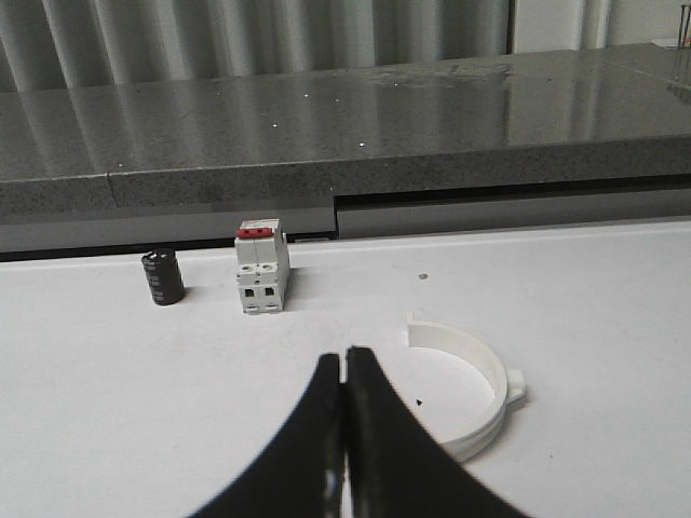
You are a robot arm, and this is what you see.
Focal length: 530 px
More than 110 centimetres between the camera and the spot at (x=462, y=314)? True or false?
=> False
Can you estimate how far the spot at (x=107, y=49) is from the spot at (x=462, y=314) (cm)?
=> 96.7
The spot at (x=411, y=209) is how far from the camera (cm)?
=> 57.2
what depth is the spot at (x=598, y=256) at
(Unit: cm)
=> 51.8
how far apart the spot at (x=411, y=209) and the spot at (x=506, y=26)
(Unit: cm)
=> 69.5
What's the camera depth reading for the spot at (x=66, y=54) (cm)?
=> 108.3
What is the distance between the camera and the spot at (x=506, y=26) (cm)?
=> 107.7
